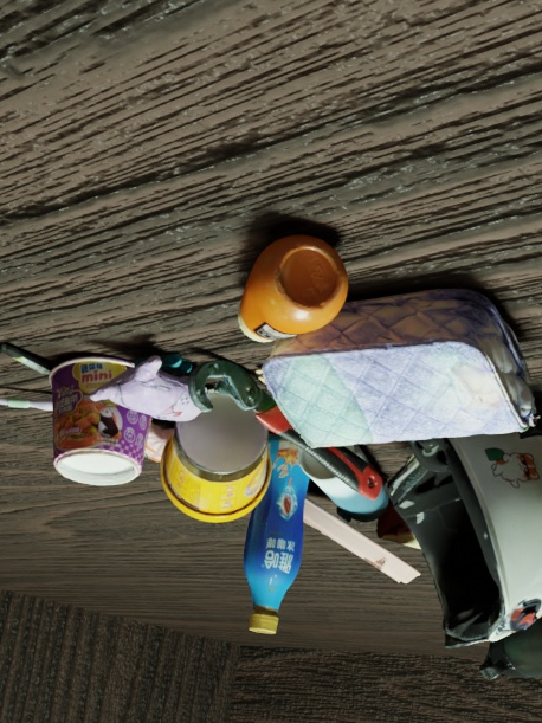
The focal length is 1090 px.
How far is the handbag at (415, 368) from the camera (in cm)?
85.5
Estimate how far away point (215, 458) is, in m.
1.059
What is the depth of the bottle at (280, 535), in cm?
120.5
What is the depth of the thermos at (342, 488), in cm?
124.3
